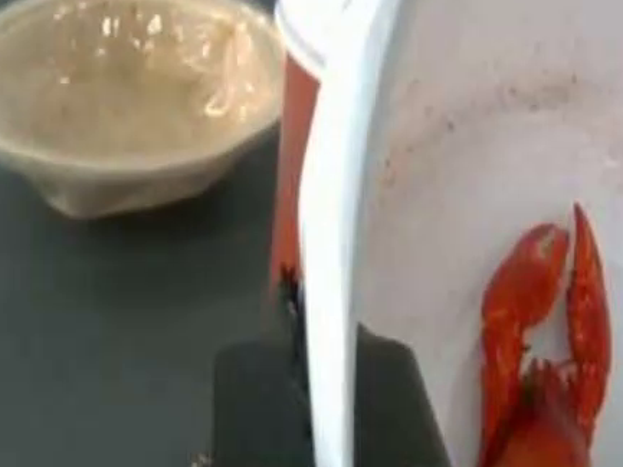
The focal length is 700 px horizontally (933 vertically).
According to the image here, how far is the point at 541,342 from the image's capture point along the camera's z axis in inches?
7.23

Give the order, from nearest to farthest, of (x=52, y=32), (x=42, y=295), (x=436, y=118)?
(x=436, y=118) < (x=42, y=295) < (x=52, y=32)

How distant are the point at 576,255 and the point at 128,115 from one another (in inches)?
13.89

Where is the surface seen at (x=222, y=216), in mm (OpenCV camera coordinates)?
(-61, -8, 471)

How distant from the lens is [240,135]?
0.416m

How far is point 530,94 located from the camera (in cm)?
17.6

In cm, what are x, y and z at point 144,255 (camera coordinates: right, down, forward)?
(-10.7, 1.1, 43.8)

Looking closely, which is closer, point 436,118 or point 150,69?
point 436,118

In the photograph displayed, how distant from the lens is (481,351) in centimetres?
18.1

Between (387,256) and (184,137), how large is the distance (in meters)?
0.329

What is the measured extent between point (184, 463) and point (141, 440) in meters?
0.025

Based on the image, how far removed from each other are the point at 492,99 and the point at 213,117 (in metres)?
0.324

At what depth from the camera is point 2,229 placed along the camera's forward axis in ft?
1.395

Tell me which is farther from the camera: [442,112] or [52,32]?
[52,32]

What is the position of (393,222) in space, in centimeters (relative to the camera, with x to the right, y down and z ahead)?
(1.9, -0.2, 16.9)

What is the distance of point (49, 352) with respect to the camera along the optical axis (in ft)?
1.253

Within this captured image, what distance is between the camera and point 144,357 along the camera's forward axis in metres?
0.394

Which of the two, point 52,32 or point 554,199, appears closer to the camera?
point 554,199

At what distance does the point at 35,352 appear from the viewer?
380mm

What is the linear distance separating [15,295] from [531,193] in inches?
12.57

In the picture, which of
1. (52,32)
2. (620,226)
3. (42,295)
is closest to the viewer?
(620,226)

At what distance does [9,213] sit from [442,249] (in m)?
0.344

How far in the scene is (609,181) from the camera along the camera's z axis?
188 millimetres
